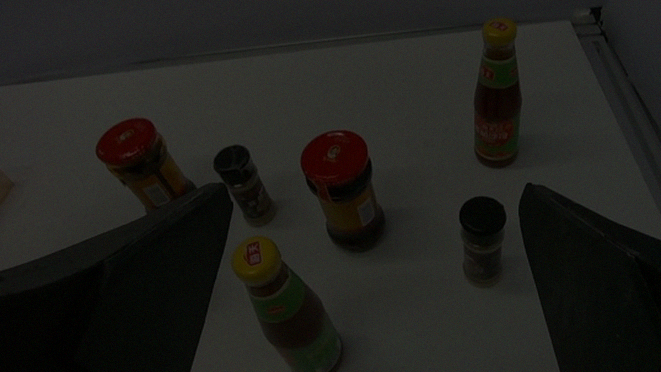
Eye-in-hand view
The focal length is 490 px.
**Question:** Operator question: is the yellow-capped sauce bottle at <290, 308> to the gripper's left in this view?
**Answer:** Yes

